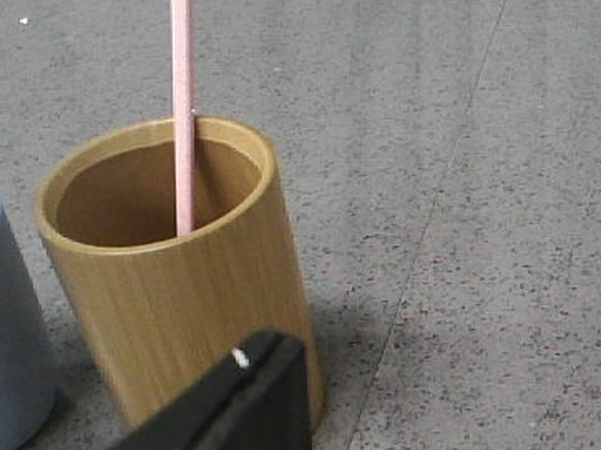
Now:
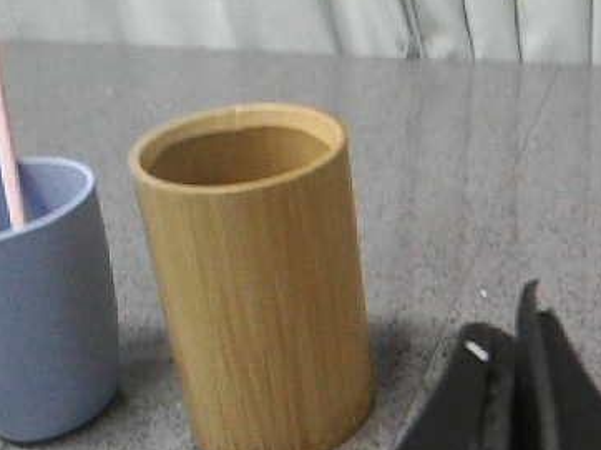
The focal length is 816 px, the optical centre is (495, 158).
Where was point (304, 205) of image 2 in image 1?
[231, 249]
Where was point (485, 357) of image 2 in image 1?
on the gripper
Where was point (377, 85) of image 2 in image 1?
[318, 8]
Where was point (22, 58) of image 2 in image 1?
out of view
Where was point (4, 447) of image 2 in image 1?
out of view
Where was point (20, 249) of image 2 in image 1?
out of view
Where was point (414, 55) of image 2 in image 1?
out of view
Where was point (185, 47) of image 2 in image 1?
out of view
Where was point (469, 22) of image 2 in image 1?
out of view
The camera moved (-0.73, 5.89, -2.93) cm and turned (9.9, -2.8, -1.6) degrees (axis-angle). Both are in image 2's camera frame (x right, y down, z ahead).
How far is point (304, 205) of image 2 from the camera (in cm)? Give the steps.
Match in image 1: (231, 249)
Lens distortion: small
Corrected for the turn = (231, 249) rotated by (-9.9, 2.8, 1.6) degrees = (262, 386)
Disparity in y = 386 − 205 = 181 px
Pixels from centre = 386 − 158 = 228 px
Depth = (focal length × move down − pixels from centre × move ahead) / disparity = (816 × 5.89 − 228 × (-2.93)) / 181 = (4806.24 − (-668.04)) / 181 = 5474.28 / 181 = 30.2 cm
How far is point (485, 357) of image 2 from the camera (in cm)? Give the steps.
Match in image 1: it moves with the camera, so can't triangulate
Estimated depth ≈ 10.0 cm
